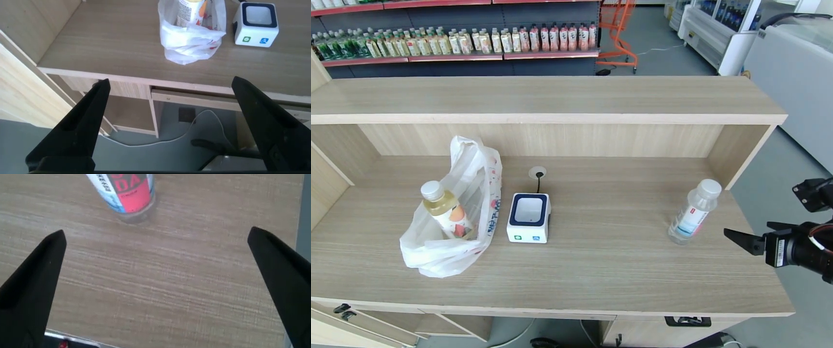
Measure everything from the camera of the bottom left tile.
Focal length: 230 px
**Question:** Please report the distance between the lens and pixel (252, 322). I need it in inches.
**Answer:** 11.4

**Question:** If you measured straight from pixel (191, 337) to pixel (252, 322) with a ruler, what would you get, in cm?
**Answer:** 7.4

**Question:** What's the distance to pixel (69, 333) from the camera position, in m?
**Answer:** 0.284

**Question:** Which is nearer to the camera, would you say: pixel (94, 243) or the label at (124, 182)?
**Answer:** label at (124, 182)

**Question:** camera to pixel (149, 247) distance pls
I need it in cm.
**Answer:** 29.7

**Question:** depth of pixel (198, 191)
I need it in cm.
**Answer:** 30.8

